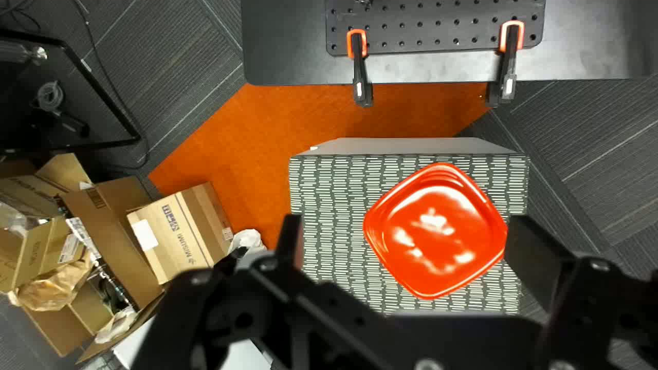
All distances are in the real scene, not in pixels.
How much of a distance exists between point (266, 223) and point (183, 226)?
387 mm

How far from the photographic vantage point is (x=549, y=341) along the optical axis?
0.249 ft

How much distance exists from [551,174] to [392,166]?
932 millimetres

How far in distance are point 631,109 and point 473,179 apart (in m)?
0.955

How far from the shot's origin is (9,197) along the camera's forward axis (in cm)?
122.5

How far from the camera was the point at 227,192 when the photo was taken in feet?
5.369

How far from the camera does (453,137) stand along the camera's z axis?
56.06 inches

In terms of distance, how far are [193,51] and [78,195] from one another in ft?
2.324

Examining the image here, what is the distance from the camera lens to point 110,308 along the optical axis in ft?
4.504

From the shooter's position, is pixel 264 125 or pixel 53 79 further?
pixel 53 79

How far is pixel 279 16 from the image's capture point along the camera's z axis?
0.655 meters

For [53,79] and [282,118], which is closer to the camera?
[282,118]

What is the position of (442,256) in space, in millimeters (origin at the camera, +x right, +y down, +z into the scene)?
(229, 146, 782)

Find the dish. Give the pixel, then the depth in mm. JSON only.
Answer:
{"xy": [436, 232], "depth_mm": 778}

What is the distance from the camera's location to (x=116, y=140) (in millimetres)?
1686

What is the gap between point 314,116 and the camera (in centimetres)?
151.1

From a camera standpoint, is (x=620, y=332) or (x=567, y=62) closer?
(x=620, y=332)

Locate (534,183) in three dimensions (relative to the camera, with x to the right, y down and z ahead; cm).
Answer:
(77.7, -0.9, 145.3)
